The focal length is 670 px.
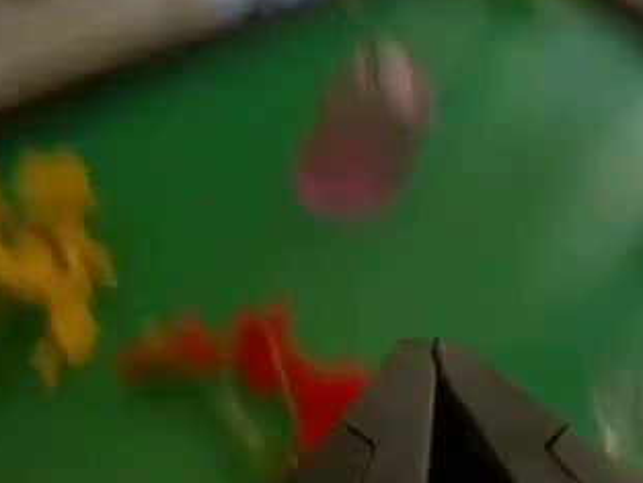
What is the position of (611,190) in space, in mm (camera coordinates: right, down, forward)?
(215, -38, 483)

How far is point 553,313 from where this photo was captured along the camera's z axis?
38.5 cm

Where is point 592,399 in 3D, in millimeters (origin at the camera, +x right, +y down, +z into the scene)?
(147, 86, 352)

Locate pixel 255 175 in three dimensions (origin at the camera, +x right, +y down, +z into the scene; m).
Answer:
(-0.037, -0.037, 0.386)

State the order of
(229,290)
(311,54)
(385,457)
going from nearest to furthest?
(385,457)
(229,290)
(311,54)

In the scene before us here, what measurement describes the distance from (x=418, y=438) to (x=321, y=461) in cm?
1.1

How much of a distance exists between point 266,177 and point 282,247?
0.165 feet

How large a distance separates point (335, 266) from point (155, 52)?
189 mm

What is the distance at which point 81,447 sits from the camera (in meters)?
0.264

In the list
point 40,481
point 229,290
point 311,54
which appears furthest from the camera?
point 311,54

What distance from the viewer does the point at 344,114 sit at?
0.351 meters

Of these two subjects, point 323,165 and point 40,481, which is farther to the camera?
point 323,165

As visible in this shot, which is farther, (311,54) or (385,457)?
(311,54)

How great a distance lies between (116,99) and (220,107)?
0.201 ft

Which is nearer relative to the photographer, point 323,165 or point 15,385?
point 15,385

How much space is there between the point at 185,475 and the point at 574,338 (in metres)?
0.232

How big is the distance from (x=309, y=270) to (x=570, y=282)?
170mm

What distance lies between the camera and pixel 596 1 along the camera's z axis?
27.12 inches

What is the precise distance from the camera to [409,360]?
96mm

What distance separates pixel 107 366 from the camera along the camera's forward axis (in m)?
0.287

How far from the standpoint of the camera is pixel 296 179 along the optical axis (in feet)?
1.292

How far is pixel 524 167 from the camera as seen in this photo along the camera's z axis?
0.472 meters

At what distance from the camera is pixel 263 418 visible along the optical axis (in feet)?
0.954
